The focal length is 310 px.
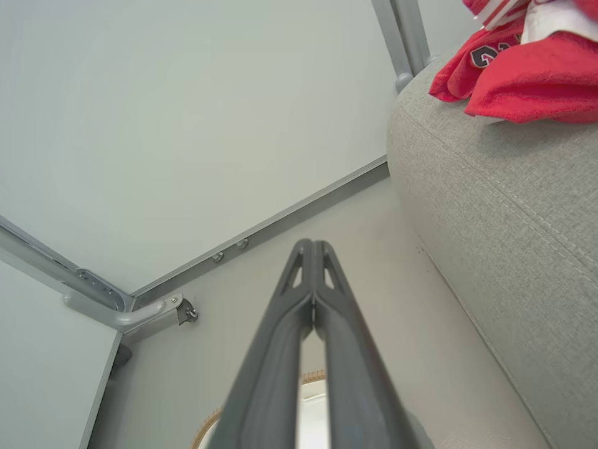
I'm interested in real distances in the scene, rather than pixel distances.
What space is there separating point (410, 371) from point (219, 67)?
2.244 feet

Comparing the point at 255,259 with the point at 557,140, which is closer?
the point at 557,140

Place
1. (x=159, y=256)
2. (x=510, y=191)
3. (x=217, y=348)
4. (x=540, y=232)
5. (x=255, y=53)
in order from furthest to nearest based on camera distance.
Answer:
(x=159, y=256) → (x=217, y=348) → (x=255, y=53) → (x=510, y=191) → (x=540, y=232)

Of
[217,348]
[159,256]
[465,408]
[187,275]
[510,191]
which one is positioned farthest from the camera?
[187,275]

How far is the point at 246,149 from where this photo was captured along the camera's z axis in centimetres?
75.8

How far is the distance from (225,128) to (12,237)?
2.089 feet

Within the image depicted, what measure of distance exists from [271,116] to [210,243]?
0.417 m

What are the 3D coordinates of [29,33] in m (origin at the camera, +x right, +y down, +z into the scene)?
(-0.488, -0.347, 0.556)

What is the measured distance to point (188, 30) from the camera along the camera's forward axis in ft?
1.966

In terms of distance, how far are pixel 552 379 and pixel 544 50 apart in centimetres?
22.2

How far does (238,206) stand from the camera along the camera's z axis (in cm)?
85.3

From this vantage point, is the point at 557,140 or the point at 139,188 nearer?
the point at 557,140

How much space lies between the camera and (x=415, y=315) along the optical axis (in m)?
0.562

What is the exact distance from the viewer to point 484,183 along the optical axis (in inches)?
9.93

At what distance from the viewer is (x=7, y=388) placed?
580 millimetres

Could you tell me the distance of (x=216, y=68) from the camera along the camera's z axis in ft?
2.120

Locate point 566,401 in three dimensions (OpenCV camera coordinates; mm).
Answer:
(181, 119, 188)

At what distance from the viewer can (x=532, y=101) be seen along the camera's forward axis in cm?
20.6

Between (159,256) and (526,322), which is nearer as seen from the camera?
(526,322)

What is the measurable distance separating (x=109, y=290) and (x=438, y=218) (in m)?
1.024

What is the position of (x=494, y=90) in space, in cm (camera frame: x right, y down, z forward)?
(13.8, -9.4, 21.7)

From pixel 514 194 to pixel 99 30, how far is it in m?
0.714

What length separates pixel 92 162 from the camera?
73.1cm
